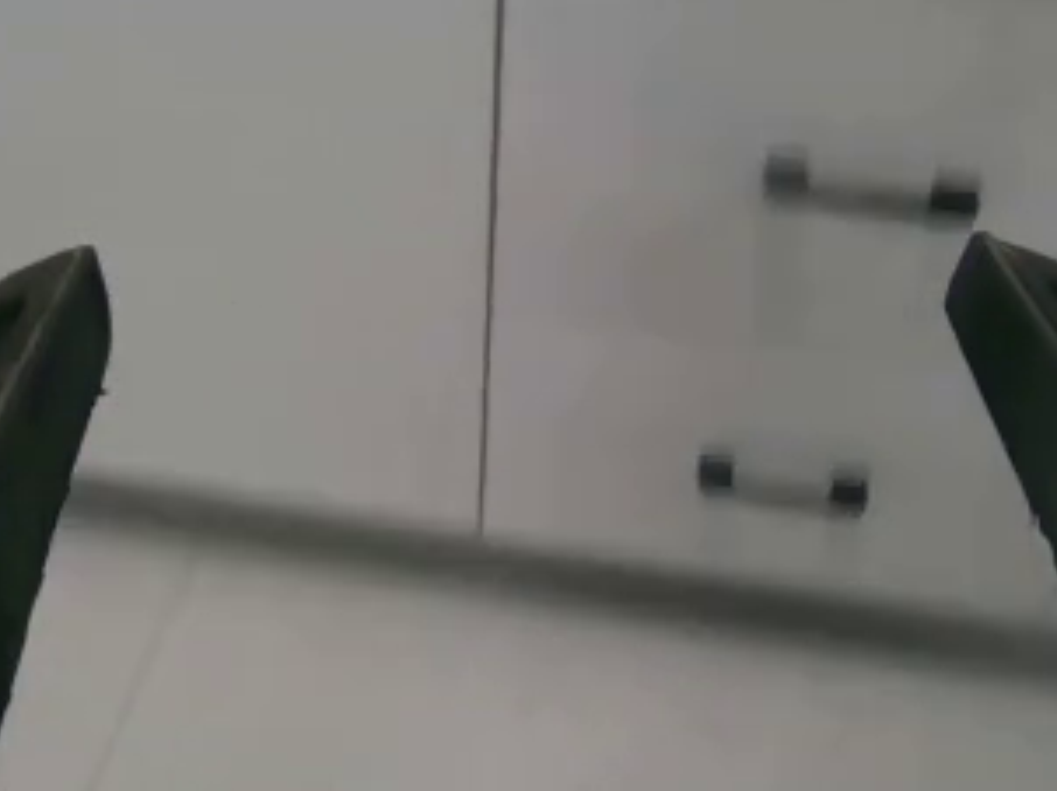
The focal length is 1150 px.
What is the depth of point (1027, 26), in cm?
48.6
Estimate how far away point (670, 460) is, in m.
0.706
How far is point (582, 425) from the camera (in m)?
0.699
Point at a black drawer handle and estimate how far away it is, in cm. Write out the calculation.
Position in the image: (950, 201)
Edge pixels: (763, 176), (978, 203)
Size in pixels = sqrt((978 - 763)**2 + (203 - 176)**2) = 217 px
Real size ~ 10.2 cm
Depth = focal length * real size / size in pixels = 1150 * 10.2 / 217 = 54.1 cm
